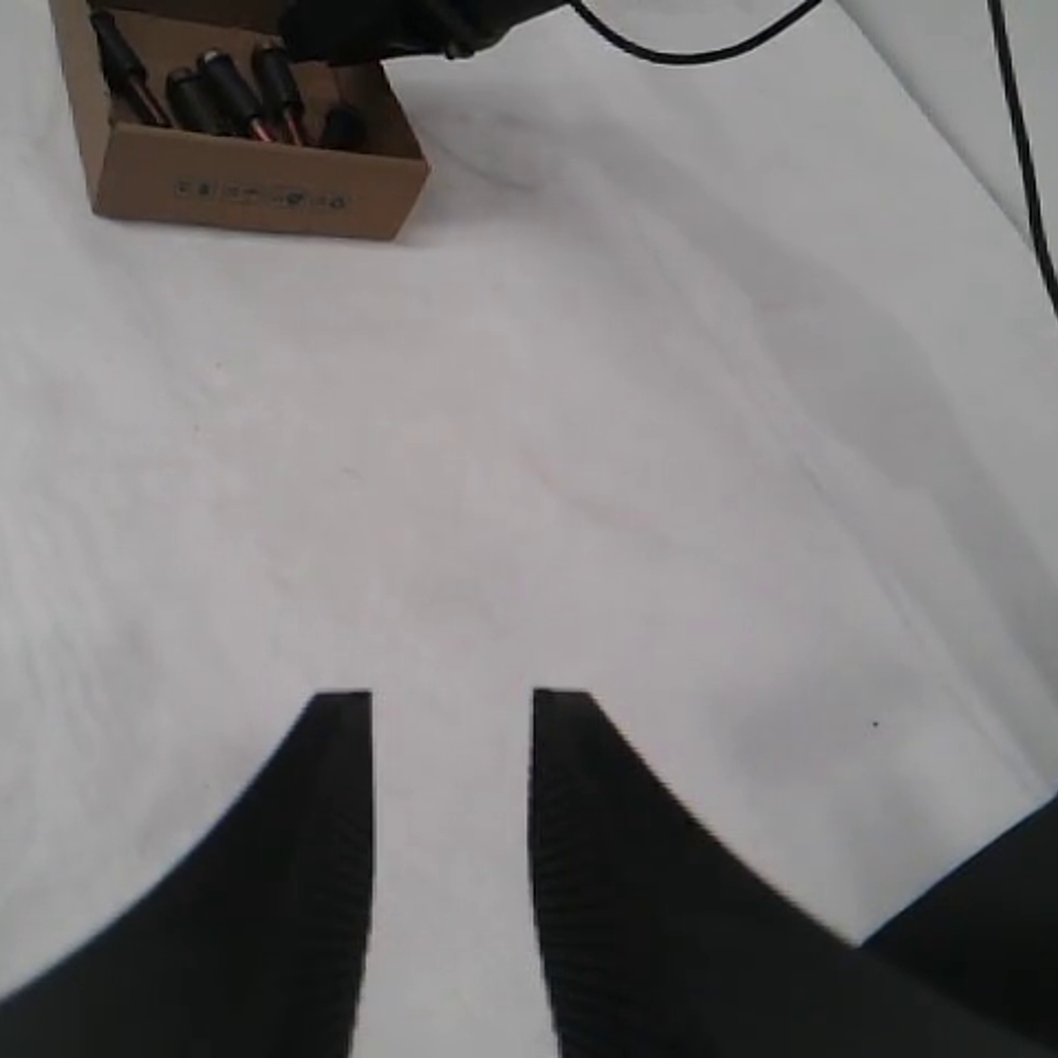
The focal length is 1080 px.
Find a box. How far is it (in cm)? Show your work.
Location: (252, 188)
Edge pixels: (73, 121), (406, 121)
Apparent span = 406 - 73 = 333 px
Real span: about 15.3 cm
Depth = focal length * real span / apparent span = 1080 * 15.3 / 333 = 49.6 cm
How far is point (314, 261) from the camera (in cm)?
52.1
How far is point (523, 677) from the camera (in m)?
0.447
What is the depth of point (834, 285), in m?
0.693
